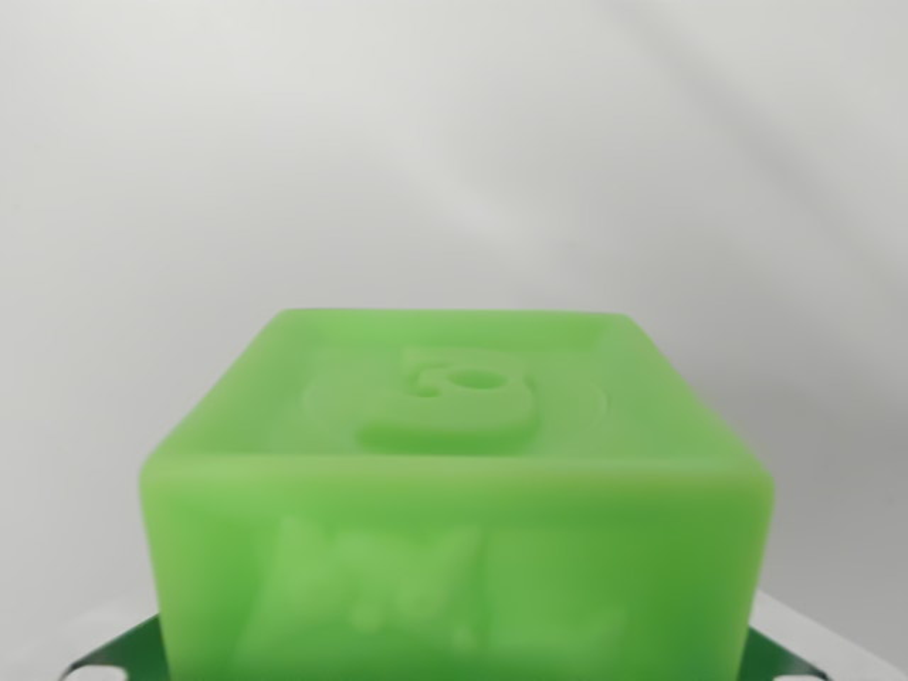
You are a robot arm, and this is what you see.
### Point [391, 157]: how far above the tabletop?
About 0.0in

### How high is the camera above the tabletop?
About 9.0in

